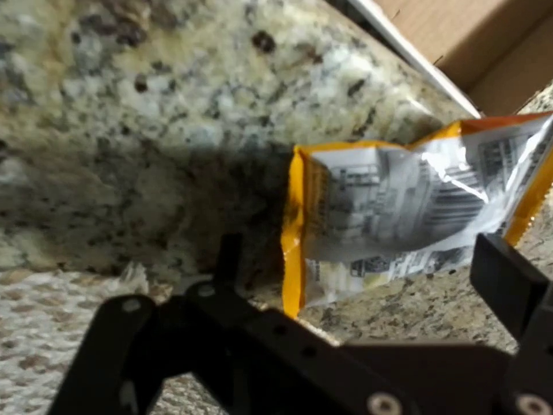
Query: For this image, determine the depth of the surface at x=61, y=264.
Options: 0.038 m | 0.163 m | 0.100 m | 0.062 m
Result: 0.163 m
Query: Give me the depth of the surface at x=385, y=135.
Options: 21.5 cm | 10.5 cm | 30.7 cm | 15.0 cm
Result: 15.0 cm
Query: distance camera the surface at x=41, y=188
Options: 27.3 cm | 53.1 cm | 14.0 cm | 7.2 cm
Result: 14.0 cm
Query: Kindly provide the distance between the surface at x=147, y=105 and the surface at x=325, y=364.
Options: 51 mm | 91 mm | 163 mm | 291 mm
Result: 91 mm
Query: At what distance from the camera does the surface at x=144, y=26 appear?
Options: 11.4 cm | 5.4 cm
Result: 11.4 cm
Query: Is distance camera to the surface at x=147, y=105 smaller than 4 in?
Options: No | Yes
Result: No
